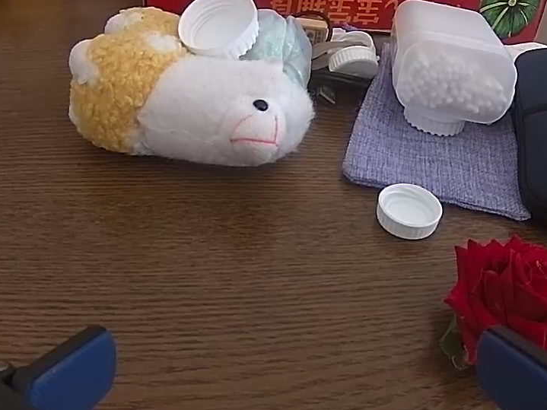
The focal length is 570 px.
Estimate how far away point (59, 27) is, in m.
0.397
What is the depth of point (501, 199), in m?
0.275
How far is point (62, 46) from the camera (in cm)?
37.2
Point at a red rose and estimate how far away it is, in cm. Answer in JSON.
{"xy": [513, 282], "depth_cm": 18.9}
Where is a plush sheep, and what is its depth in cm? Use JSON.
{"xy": [141, 93], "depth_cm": 24.6}
